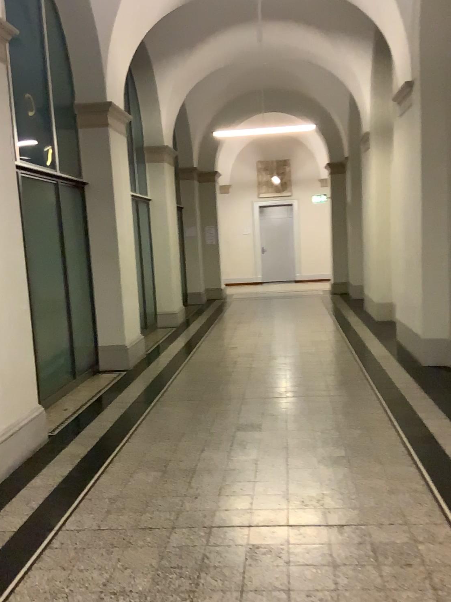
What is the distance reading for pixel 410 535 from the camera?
3.08 m

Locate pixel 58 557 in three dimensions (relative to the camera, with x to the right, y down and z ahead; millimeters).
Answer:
(-803, 1228, 3088)

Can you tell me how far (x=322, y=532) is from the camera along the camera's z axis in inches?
125

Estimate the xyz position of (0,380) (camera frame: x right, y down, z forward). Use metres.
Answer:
(-1.52, 0.54, 4.39)

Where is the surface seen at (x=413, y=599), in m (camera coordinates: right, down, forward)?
(0.76, 1.20, 2.56)

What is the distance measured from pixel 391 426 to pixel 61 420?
2485mm

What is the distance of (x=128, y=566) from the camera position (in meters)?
2.96

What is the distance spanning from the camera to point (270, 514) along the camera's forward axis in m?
3.42

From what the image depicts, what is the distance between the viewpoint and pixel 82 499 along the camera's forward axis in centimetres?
377

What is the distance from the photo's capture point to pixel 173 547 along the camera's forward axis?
3.12m

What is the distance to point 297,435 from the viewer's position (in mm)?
4691

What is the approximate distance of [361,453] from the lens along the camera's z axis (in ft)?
13.9

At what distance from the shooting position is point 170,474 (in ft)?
13.4
